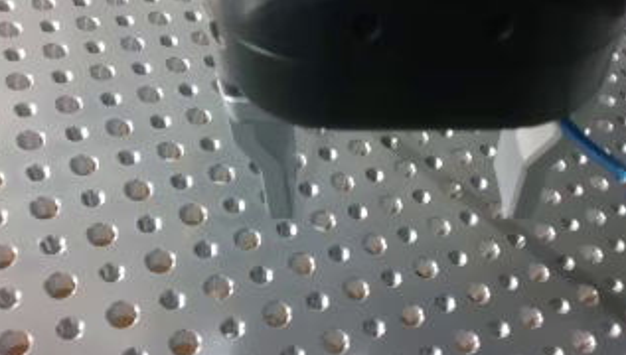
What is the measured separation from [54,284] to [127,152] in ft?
0.175

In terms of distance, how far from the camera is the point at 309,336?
0.617 feet

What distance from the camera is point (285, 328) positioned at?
188 mm

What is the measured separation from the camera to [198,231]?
0.665 feet

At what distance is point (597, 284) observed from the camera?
0.730ft

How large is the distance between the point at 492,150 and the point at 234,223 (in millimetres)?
118

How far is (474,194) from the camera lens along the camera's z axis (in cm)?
23.7

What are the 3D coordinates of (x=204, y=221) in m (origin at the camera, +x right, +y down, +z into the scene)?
(-0.036, 0.015, 0.205)

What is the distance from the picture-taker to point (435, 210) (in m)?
0.228

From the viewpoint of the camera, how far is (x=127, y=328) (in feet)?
0.587

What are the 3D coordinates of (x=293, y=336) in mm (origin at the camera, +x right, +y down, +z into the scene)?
(-6, 49, 187)

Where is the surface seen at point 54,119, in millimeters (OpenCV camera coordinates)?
(-91, -20, 218)

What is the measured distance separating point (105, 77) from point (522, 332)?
179mm

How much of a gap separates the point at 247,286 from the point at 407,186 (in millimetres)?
77

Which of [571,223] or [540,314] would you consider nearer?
[540,314]

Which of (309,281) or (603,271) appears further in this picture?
(603,271)

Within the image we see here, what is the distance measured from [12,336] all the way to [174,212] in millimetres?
59

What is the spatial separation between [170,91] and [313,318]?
0.106m

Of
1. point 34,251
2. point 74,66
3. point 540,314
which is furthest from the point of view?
point 74,66

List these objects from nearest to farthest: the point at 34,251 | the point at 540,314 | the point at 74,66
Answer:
1. the point at 34,251
2. the point at 540,314
3. the point at 74,66

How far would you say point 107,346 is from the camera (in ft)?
0.573

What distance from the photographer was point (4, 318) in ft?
0.572
